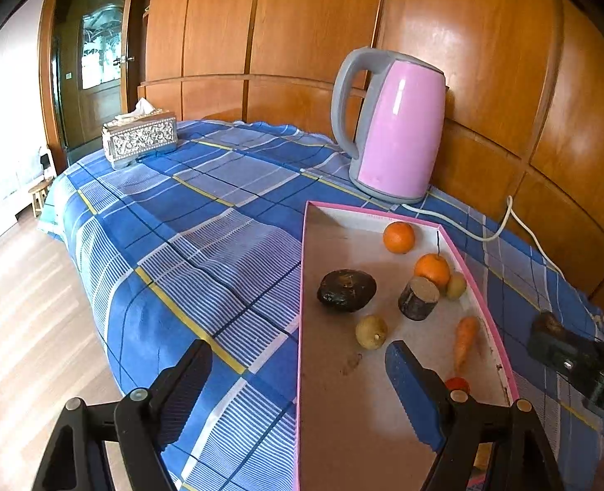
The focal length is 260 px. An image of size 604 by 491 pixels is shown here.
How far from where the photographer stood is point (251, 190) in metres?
0.380

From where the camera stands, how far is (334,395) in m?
0.155

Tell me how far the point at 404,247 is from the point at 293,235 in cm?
12.9

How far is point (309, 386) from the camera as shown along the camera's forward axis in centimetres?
15.9

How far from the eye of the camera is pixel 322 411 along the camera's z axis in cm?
14.5

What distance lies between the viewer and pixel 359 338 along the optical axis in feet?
0.597

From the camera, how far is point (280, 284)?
0.774 ft

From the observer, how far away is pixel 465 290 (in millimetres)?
237

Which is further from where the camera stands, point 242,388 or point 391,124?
point 391,124

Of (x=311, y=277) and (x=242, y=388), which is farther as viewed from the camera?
(x=311, y=277)

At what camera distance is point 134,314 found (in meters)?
0.193

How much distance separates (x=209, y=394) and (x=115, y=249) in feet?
0.701

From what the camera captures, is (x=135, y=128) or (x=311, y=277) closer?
(x=311, y=277)

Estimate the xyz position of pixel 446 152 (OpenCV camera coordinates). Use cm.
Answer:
(31.4, -21.1, 46.6)

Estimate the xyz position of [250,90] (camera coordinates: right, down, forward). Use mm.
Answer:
(-154, -482, 671)

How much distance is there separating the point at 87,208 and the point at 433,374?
48.3cm

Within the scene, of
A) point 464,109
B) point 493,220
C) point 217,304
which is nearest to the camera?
point 217,304

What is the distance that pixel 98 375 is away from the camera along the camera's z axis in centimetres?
53.3

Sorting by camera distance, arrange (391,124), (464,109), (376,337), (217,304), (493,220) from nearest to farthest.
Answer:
(376,337), (217,304), (391,124), (464,109), (493,220)

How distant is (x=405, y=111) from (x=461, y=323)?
292 mm

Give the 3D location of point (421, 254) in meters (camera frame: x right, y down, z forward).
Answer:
(0.152, 0.009, 0.298)

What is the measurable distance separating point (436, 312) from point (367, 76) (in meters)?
0.533

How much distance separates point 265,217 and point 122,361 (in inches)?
9.55
